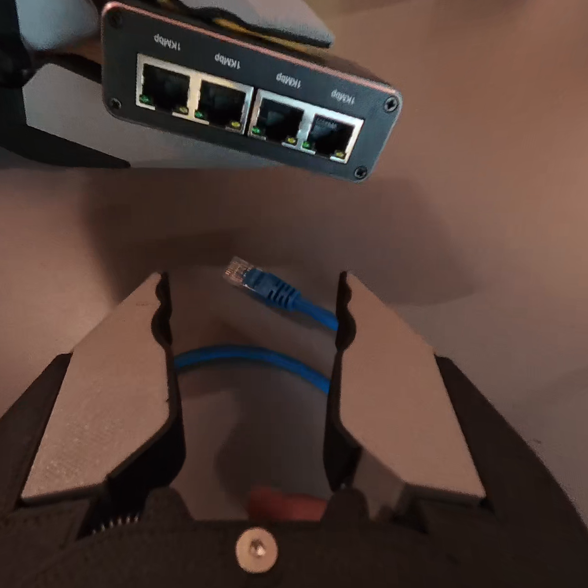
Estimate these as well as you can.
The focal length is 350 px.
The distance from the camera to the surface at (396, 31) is 24.3 cm.
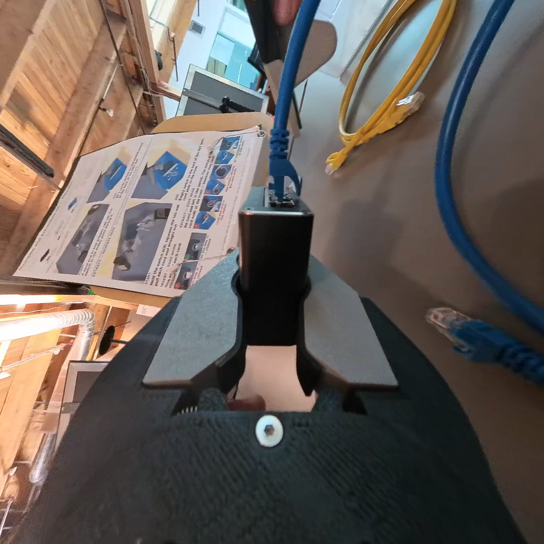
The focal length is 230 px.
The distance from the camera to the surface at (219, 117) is 39.4 cm.
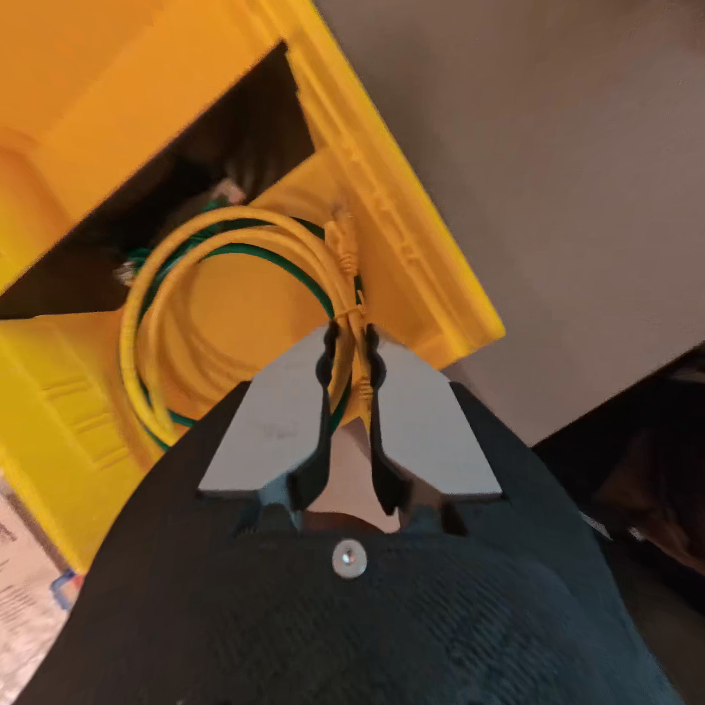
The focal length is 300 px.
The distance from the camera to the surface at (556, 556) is 5.4 cm.
